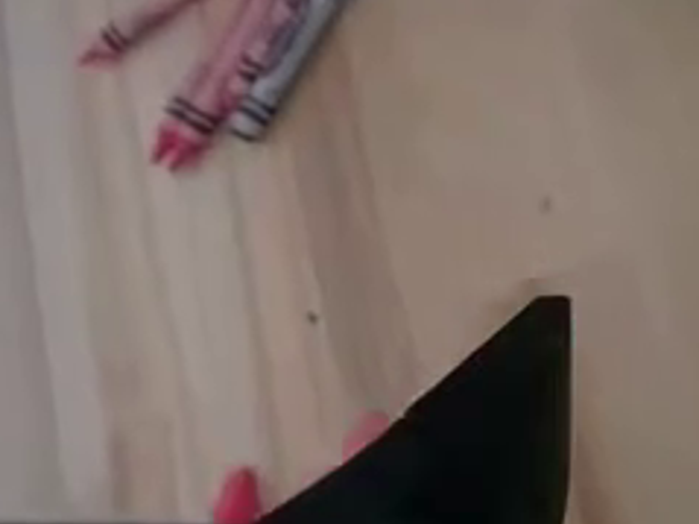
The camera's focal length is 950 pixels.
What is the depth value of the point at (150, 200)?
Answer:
32.6 centimeters.
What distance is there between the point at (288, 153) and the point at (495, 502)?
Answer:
23.5 centimeters.
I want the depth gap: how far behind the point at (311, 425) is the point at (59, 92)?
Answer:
8.8 centimeters.
